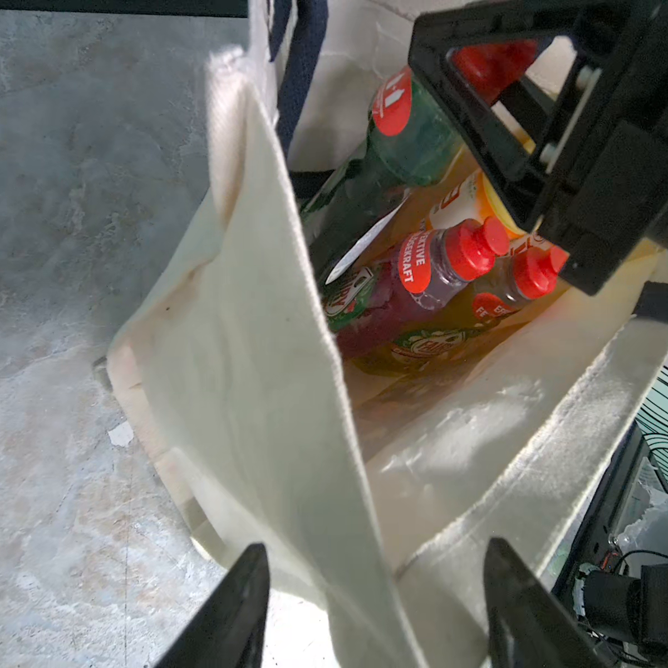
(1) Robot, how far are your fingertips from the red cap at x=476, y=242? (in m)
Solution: 0.166 m.
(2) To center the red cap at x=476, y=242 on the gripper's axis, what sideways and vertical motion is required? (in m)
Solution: Right 0.058 m, up 0.039 m.
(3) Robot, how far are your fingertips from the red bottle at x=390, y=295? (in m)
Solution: 0.180 m.
